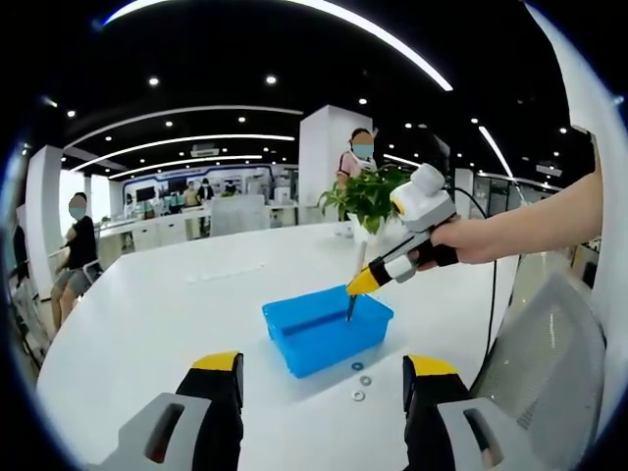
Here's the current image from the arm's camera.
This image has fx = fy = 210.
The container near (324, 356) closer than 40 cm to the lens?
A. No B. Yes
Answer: B.
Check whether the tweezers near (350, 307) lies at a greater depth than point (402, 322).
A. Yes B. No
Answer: B.
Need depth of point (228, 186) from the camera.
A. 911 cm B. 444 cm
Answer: B.
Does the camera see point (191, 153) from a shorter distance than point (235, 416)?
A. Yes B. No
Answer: B.
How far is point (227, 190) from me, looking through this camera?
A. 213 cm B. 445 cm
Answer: B.
